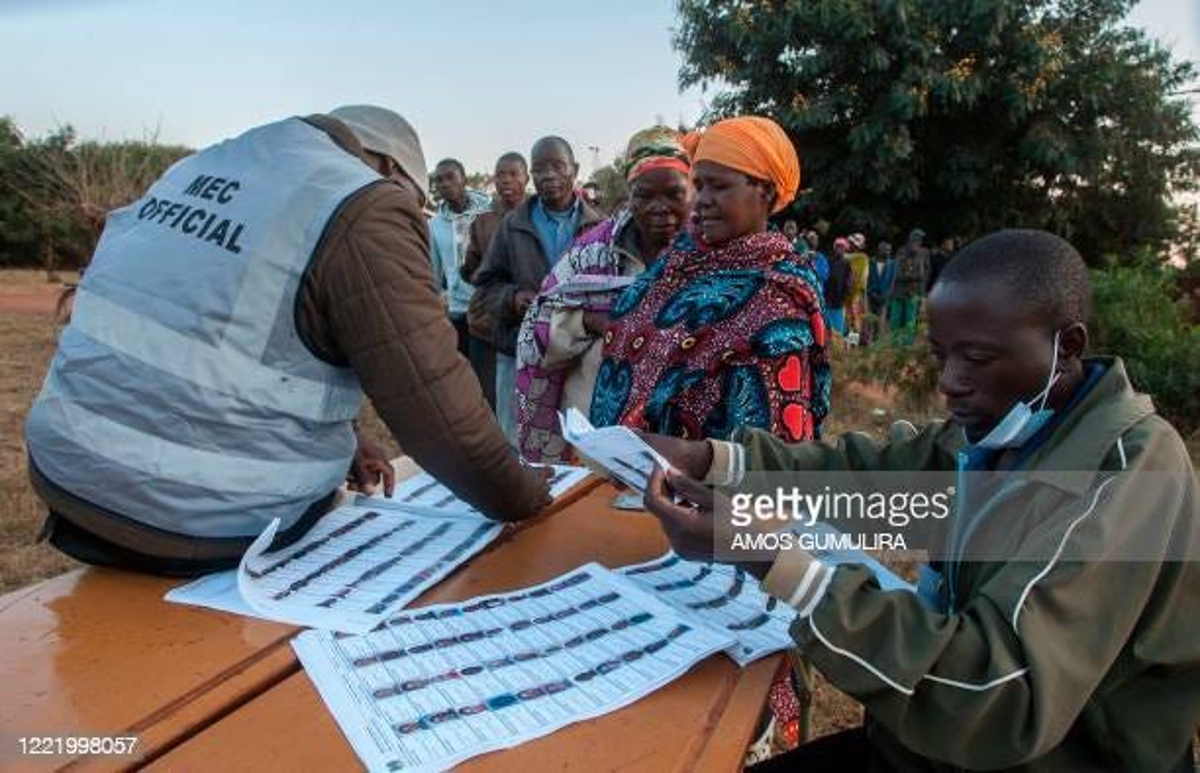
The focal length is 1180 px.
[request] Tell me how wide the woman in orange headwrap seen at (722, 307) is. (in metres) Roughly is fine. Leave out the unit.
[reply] 0.39
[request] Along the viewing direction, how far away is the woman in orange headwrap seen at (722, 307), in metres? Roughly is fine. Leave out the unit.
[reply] 2.28
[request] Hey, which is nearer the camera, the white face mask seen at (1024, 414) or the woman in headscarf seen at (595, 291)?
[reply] white face mask
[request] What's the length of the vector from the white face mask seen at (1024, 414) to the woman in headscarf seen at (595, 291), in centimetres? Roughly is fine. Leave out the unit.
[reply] 145
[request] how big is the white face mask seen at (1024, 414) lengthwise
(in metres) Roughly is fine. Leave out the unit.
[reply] 0.17
